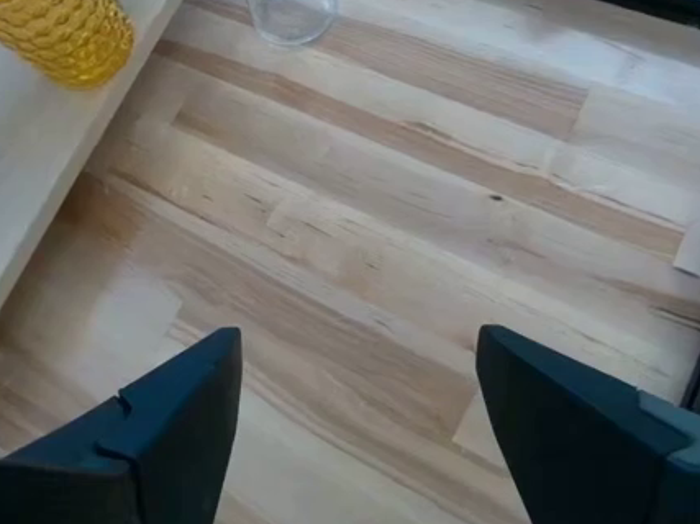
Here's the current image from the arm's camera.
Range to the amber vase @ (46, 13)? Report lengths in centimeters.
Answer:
24.8 cm
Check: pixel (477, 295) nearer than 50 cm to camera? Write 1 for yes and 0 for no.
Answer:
1
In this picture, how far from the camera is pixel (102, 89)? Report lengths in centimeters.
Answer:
30.5 cm
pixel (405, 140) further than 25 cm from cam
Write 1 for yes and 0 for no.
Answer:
1
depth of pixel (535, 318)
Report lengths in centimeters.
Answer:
29.0 cm
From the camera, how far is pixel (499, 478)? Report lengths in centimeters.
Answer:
27.2 cm
